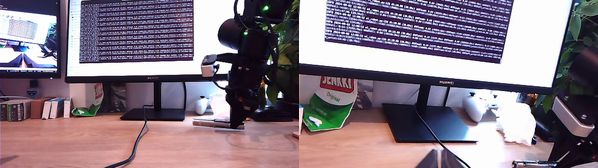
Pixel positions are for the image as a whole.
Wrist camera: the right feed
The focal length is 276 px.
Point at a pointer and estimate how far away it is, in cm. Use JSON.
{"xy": [534, 164], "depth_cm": 52.2}
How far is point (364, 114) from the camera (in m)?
0.63
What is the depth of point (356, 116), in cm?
60.8
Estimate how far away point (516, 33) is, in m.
0.58
